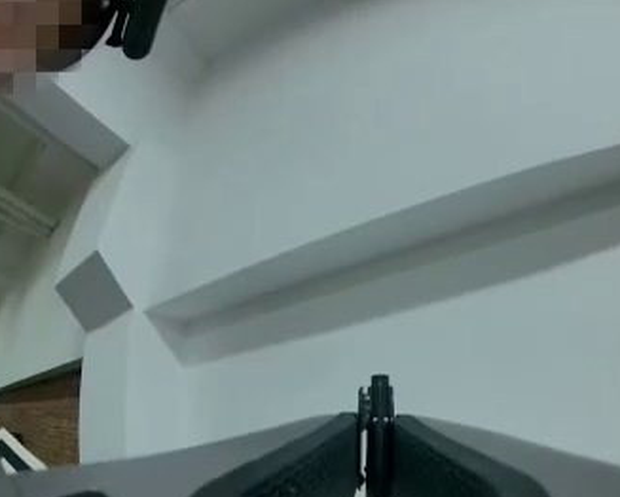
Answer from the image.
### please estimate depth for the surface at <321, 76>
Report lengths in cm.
94.4 cm

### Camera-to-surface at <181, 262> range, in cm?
83.4 cm

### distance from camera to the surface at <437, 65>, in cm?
69.5 cm

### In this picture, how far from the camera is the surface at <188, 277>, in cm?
78.2 cm

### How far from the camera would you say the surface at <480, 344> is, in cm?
48.7 cm

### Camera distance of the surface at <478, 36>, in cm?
67.9 cm

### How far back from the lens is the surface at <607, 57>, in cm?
43.1 cm

